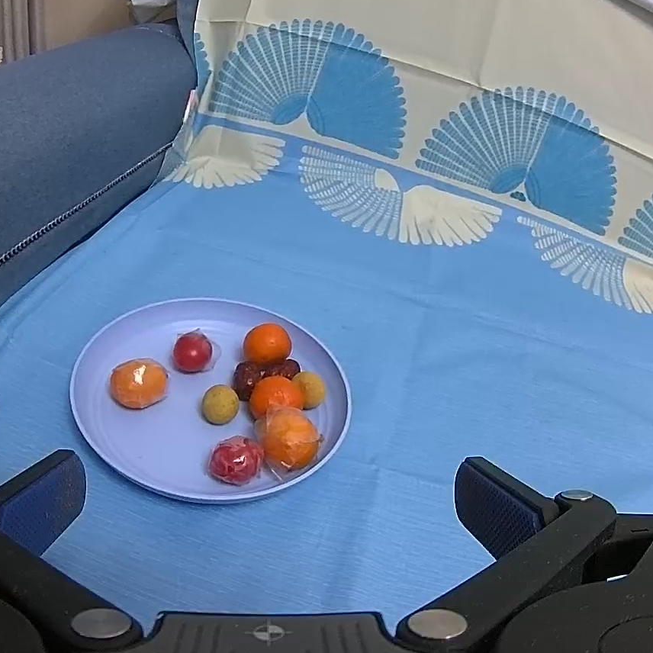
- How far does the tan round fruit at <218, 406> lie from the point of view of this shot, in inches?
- 15.1in
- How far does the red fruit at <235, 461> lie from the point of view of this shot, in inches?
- 13.5in
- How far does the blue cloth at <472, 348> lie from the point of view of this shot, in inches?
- 19.5in
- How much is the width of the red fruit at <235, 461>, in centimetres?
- 3.1cm
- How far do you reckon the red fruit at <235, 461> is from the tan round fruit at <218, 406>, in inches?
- 2.1in
